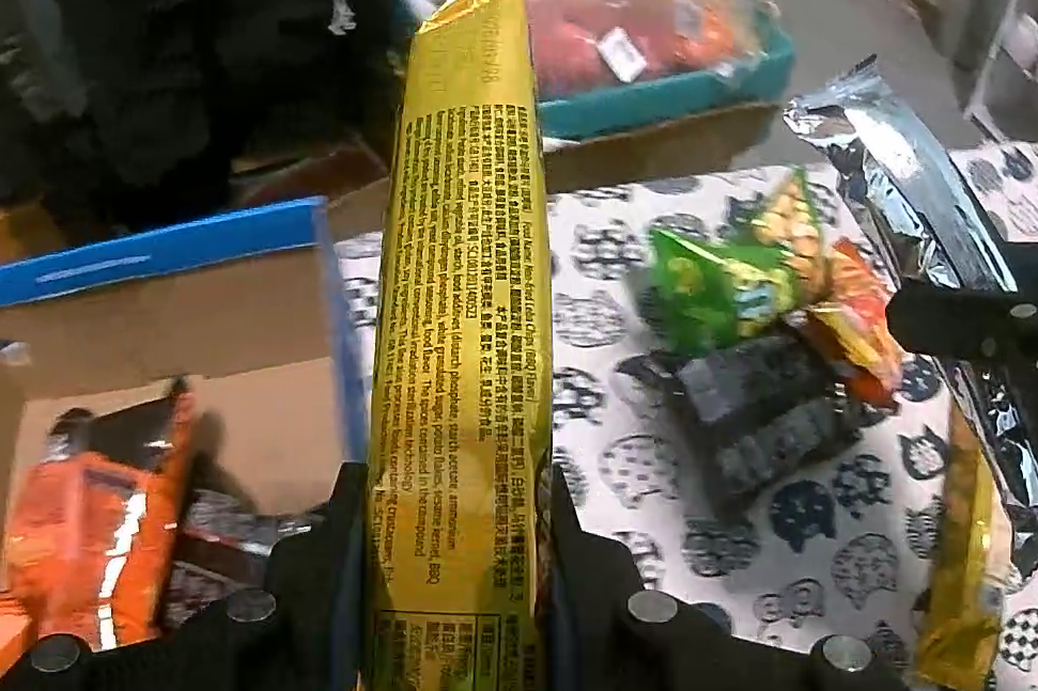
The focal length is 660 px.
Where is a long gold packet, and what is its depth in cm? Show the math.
Pixel: (461, 405)
Edge pixels: (368, 469), (544, 472)
Size in the image = √((544 - 368)² + (472 - 469)²) = 176 px
True size ≈ 2.8 cm
Depth = focal length × true size / size in the image = 660 × 2.8 / 176 = 10.5 cm
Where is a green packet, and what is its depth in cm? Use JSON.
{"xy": [717, 277], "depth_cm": 31.2}
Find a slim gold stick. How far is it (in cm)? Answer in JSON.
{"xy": [958, 586], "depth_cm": 22.5}
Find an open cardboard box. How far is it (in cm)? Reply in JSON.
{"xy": [129, 330], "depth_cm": 30.2}
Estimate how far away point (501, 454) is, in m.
0.102
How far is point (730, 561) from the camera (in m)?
0.271
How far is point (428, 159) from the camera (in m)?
0.129
